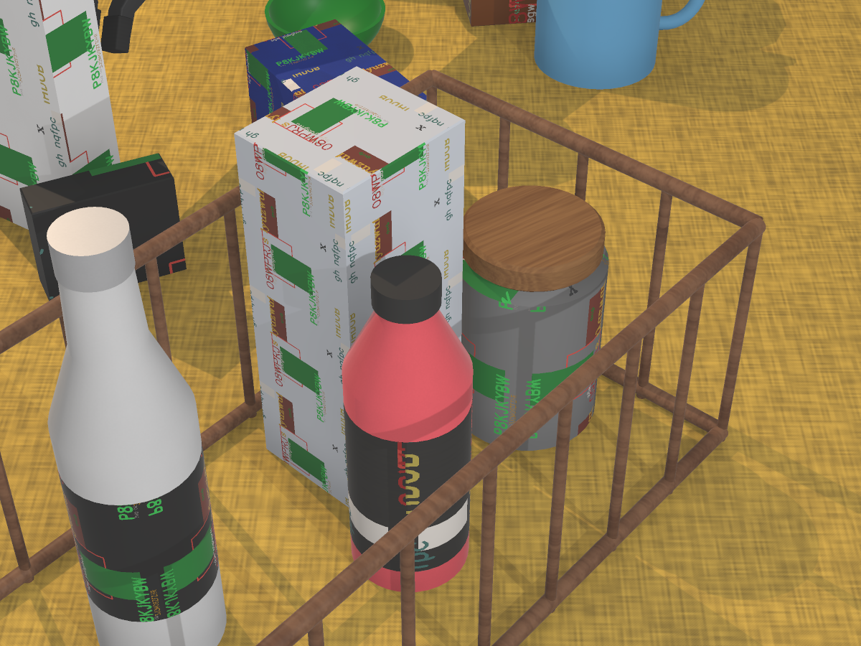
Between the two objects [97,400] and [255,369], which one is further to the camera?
[255,369]

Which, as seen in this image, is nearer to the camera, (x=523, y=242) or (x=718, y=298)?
(x=523, y=242)

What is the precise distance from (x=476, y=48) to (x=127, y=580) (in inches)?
22.95

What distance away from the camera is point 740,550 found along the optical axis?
734 millimetres

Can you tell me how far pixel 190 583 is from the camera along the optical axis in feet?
2.13

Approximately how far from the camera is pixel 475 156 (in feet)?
3.26

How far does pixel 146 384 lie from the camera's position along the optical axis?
1.911 ft

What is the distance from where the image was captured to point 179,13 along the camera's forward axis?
1.14 metres

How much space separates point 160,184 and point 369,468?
270 mm

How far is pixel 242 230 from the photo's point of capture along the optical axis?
0.93m

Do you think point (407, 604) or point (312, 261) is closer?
point (407, 604)

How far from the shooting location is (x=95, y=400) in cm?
57.8

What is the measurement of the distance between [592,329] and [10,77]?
367 millimetres

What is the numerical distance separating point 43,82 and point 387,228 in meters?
0.28

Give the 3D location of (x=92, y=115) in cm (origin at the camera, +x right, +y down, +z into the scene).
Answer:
(-19.7, -12.0, 86.7)

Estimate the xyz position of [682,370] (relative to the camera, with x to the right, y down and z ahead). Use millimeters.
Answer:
(119, 23, 707)

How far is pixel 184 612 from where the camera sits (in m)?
0.66
